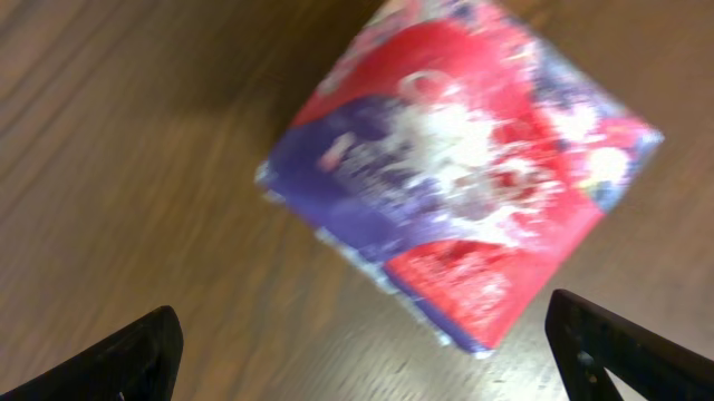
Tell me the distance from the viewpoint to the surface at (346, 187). 15.4cm.
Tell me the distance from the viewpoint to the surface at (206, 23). 21.5cm.
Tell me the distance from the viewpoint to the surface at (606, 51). 19.9cm.
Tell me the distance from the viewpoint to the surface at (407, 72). 14.8cm.
